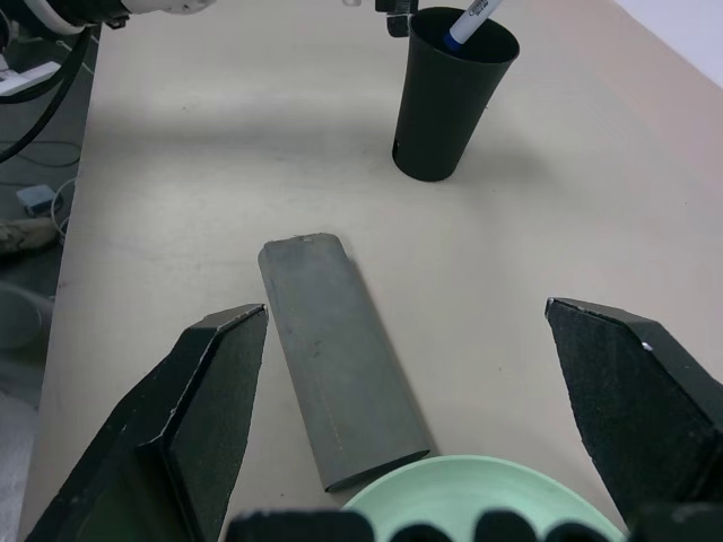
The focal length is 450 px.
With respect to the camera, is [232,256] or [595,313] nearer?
[595,313]

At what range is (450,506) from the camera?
218mm

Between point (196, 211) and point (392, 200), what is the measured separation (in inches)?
5.72

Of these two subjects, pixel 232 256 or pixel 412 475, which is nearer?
pixel 412 475

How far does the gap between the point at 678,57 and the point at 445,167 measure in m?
0.458

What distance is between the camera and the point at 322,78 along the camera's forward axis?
0.430 meters

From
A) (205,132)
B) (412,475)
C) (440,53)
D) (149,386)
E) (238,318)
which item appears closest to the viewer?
(149,386)

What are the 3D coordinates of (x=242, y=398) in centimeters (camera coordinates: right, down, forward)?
(-2.3, 2.4, 8.7)

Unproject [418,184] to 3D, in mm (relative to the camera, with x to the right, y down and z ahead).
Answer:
(49, -72, 360)

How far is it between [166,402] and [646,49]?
2.391 ft

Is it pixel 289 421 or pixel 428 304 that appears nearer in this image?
pixel 289 421

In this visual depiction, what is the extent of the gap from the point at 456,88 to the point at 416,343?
0.560 ft

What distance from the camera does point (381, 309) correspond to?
28.4 cm

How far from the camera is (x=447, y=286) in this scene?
303mm

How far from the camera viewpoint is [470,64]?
27.8 centimetres

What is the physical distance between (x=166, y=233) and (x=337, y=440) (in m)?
0.179

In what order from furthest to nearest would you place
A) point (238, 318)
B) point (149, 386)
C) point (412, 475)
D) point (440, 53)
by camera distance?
point (440, 53) > point (412, 475) > point (238, 318) > point (149, 386)

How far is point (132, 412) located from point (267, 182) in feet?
0.967

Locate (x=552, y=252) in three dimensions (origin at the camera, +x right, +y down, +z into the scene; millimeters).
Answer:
(147, -16, 335)

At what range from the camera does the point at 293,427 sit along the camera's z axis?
0.238 meters

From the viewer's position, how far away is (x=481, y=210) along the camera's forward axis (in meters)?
0.351

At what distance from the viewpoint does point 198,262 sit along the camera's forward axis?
0.289 metres

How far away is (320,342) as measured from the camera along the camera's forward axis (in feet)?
0.857
